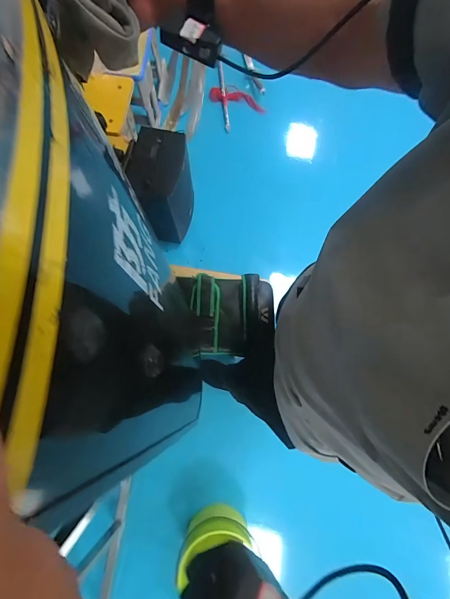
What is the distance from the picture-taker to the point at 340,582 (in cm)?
39.8

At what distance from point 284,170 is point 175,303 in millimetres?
1366

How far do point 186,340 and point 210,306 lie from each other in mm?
105

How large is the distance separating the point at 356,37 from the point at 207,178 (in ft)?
4.863

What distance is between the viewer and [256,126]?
5.152ft

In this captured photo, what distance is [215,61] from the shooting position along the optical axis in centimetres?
34.5

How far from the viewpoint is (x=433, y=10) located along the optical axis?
0.666ft

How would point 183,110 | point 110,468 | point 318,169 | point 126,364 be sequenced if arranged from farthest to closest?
point 318,169
point 183,110
point 126,364
point 110,468

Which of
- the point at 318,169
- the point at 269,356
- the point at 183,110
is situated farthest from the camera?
the point at 318,169

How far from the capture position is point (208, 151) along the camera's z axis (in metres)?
1.578

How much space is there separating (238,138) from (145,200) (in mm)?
733

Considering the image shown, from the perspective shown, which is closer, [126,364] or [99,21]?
[99,21]

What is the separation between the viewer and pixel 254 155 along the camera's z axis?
1.629 metres

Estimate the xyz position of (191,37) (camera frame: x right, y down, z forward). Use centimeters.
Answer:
(-3.8, -30.0, 32.5)

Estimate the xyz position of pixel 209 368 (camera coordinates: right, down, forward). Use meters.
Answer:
(-0.040, 0.172, 0.744)

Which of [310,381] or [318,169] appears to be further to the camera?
[318,169]

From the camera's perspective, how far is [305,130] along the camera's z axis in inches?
60.96

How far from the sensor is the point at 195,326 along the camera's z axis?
75.2 centimetres

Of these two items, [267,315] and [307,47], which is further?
[267,315]

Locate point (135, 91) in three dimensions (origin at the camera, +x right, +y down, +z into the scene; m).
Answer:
(-0.421, -0.983, 1.345)

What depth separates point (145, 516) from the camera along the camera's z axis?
568 millimetres

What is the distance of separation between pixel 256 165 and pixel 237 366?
130.5 centimetres

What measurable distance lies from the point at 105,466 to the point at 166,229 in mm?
962
